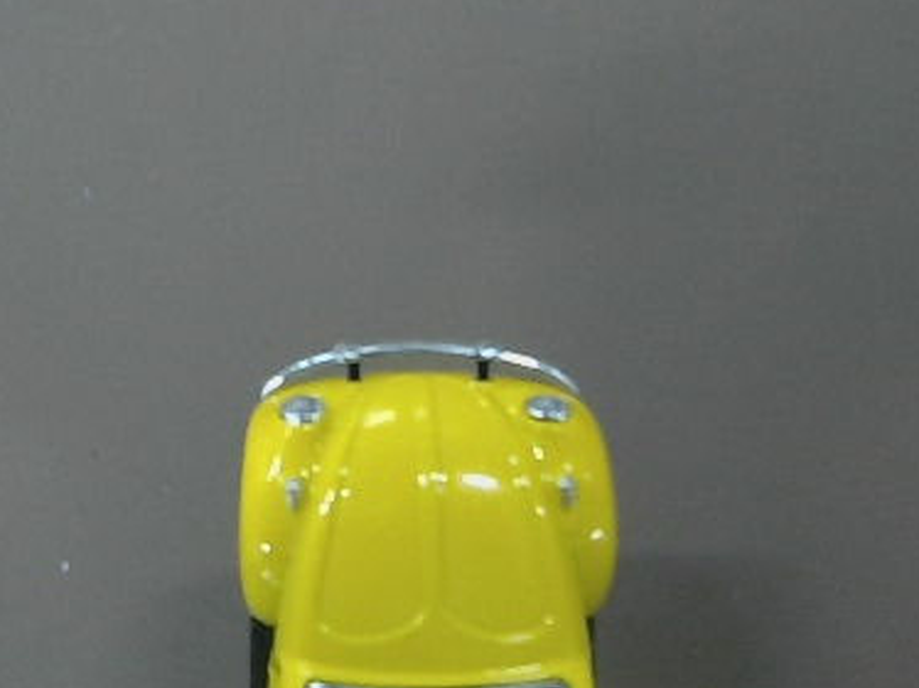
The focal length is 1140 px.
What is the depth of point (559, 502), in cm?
13.9
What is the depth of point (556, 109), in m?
0.230
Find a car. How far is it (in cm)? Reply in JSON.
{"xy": [428, 500], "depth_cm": 13.3}
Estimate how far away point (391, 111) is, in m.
0.232
